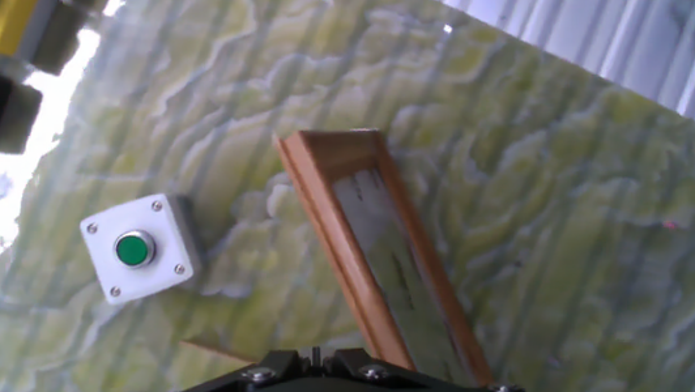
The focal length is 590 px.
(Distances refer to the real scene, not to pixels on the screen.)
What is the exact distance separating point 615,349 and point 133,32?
52.5 centimetres

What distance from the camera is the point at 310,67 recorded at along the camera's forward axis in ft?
1.759

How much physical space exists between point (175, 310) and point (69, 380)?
0.369 ft

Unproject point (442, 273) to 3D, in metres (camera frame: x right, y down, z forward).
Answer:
(0.085, 0.070, 0.536)

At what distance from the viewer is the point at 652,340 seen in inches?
21.85

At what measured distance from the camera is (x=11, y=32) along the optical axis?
0.471 m

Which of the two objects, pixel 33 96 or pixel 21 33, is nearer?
pixel 21 33

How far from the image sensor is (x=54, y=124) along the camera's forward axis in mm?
522

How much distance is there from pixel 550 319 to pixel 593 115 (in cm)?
19.1

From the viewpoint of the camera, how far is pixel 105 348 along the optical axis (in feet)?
1.724

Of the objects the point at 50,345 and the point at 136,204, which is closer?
the point at 136,204

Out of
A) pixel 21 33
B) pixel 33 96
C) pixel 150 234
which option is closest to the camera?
pixel 150 234

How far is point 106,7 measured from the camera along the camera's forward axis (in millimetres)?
524

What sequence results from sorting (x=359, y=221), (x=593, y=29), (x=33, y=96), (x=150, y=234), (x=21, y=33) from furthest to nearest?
(x=593, y=29) → (x=33, y=96) → (x=21, y=33) → (x=150, y=234) → (x=359, y=221)

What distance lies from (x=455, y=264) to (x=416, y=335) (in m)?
0.185

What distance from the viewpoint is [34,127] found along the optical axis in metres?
0.521

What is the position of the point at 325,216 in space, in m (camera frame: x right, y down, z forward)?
(-0.010, 0.010, 0.285)

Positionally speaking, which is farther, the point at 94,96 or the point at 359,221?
the point at 94,96

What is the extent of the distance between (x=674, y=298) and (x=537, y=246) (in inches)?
5.34

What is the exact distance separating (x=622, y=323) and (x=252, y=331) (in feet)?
1.111

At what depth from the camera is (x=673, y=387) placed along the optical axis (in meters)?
0.556

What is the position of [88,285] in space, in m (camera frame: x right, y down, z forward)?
(-0.233, 0.080, 0.524)

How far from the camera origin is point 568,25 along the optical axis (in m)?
0.554
